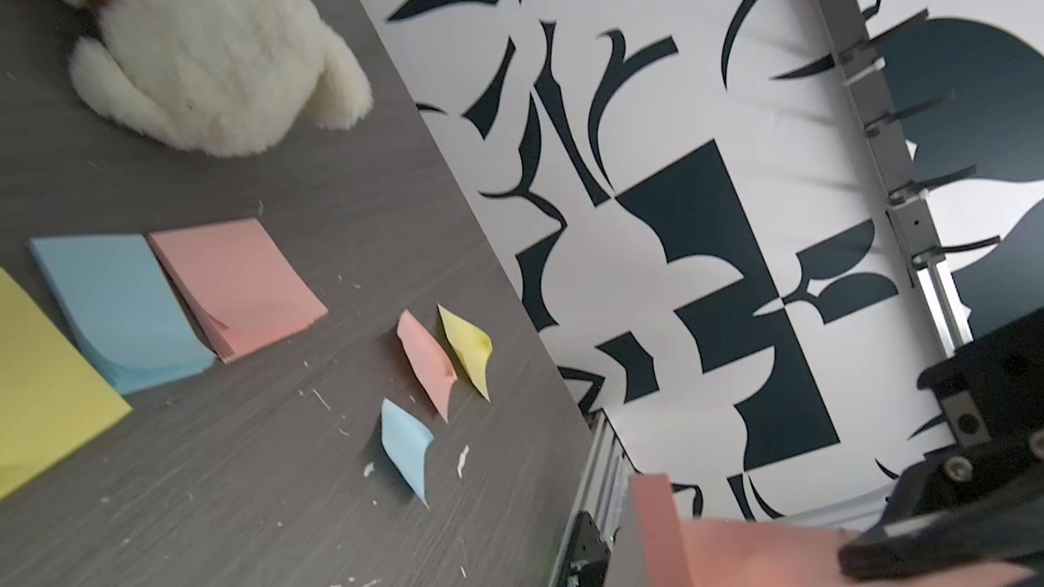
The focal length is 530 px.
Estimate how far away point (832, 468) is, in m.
0.754
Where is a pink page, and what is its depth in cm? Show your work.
Position in the image: (251, 299)
Edges: (207, 226), (277, 340)
Size in the image = sqrt((277 - 207)^2 + (340 - 226)^2) = 134 px
Actual size: about 7.8 cm
Depth = focal length * actual size / size in the image = 530 * 7.8 / 134 = 30.9 cm
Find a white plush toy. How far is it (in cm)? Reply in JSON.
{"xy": [220, 56], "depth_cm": 28.6}
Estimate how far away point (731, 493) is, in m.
0.812
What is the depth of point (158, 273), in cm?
28.3
